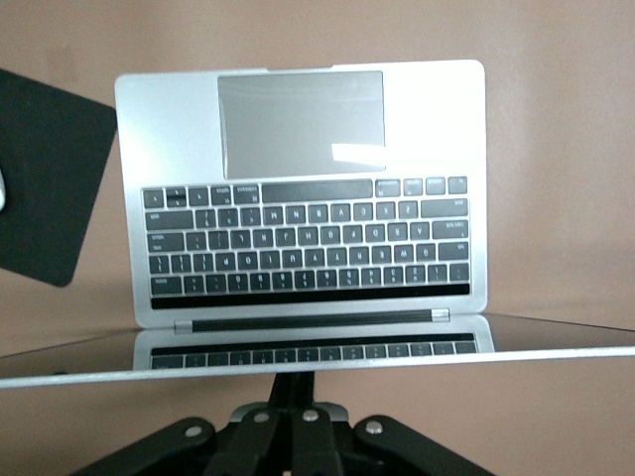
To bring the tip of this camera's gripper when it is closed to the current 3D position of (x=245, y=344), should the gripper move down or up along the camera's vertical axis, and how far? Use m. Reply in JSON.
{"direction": "down", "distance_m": 0.024}

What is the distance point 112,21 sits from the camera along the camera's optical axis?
0.31m

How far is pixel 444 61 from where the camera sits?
1.031ft

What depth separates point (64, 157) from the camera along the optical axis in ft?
1.06

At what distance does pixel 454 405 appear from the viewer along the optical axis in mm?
344

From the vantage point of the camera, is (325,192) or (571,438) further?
(571,438)

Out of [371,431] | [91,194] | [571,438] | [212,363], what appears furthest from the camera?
[571,438]

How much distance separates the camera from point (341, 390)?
0.34 metres

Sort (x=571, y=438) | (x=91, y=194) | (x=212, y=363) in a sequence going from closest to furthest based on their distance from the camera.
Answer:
(x=212, y=363), (x=91, y=194), (x=571, y=438)

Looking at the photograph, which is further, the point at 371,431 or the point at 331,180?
the point at 331,180

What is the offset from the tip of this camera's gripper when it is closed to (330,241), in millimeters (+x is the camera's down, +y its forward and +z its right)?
(-63, 159, 19)

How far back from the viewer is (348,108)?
315 millimetres

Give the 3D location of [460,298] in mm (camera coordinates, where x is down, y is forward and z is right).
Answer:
(49, 330, 121)

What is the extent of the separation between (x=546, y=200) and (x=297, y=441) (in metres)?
0.32

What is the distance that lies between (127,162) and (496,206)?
31.3cm

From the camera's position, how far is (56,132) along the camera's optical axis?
320 millimetres

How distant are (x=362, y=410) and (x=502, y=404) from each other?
12.7 cm

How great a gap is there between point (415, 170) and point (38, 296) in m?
0.34

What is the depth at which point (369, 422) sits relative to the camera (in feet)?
0.36

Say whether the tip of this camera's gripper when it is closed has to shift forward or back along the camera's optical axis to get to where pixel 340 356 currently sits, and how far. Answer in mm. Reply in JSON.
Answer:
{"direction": "forward", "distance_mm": 148}

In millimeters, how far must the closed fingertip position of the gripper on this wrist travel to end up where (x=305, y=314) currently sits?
165

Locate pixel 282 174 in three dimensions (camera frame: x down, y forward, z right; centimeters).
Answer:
(-5.6, 31.8, -3.2)

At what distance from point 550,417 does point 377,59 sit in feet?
1.15

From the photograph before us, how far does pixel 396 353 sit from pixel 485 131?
198 mm

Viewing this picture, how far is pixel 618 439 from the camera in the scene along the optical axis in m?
0.35

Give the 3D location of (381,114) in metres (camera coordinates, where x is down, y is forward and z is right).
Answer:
(-0.105, 0.316, 0.050)
